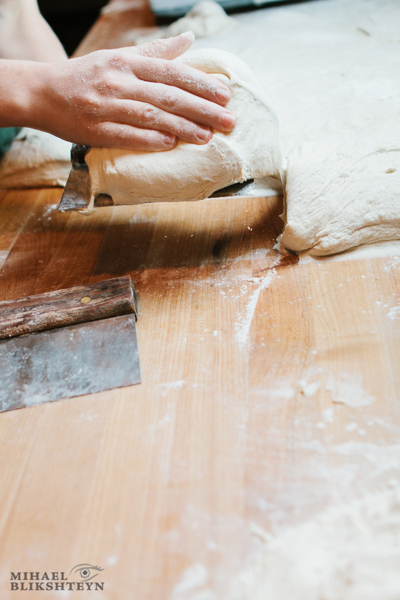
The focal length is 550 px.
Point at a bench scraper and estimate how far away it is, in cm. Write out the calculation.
Location: (83, 185)
Opposite edges: (65, 185), (252, 189)
Size in pixels = √((252 − 65)² + (189 − 185)²) = 187 px
Real size ≈ 15.6 cm
Distance from the camera = focal length × real size / size in pixels = 550 × 15.6 / 187 = 45.9 cm
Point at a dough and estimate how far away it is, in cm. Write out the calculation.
Location: (193, 158)
Opposite edges: (90, 207), (270, 106)
Size in pixels = √((270 − 90)² + (207 − 106)²) = 206 px
Real size ≈ 16.7 cm
Distance from the camera = focal length × real size / size in pixels = 550 × 16.7 / 206 = 44.6 cm
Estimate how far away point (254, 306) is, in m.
0.439
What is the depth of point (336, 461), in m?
0.343
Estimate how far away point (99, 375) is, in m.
0.403
